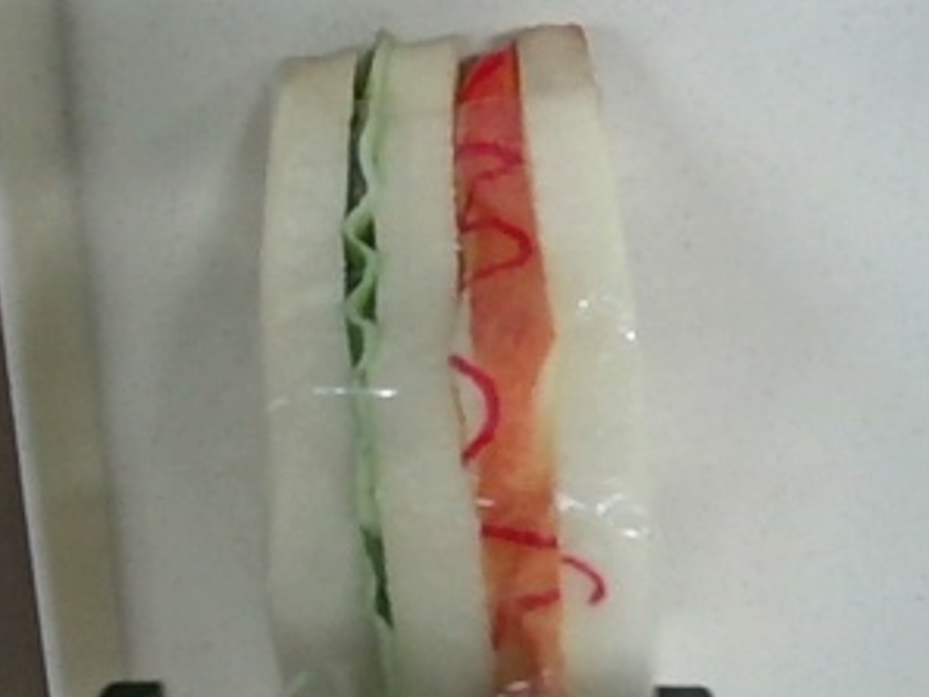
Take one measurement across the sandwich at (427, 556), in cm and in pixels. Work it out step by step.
Physical size ≈ 4.5 cm
Edges: (266, 564), (653, 546)
Size in pixels = √((653 − 266)² + (564 − 546)²) = 387 px
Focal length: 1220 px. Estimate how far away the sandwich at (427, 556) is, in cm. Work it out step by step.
Distance = focal length × physical size / size in pixels = 1220 × 4.5 / 387 = 14.2 cm
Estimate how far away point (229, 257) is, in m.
0.202
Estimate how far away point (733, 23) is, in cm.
19.5
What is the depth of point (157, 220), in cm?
19.9
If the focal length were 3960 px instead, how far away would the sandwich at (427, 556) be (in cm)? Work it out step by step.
Distance = focal length × physical size / size in pixels = 3960 × 4.5 / 387 = 46.0 cm
